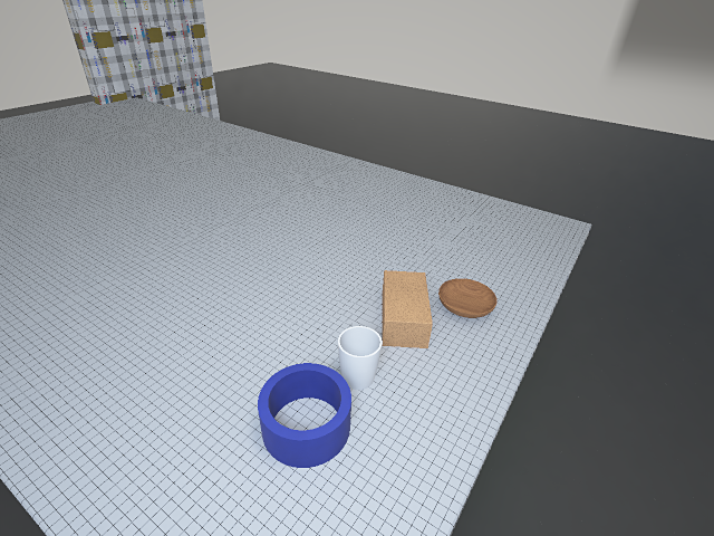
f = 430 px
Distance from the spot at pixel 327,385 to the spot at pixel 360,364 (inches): 1.8 inches
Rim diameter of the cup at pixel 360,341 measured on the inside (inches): 1.9 inches
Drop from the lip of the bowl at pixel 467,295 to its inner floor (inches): 0.7 inches
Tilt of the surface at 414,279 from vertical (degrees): 90°
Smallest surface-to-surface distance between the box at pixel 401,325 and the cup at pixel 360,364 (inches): 1.5 inches
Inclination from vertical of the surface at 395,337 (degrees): 0°
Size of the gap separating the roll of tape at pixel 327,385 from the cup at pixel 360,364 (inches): 0.7 inches
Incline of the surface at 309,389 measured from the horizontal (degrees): 90°
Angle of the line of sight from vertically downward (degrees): 55°
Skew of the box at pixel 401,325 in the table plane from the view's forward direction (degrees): 1°
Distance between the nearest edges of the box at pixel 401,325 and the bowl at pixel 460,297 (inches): 0.9 inches
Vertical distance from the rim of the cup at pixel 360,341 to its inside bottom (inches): 2.2 inches
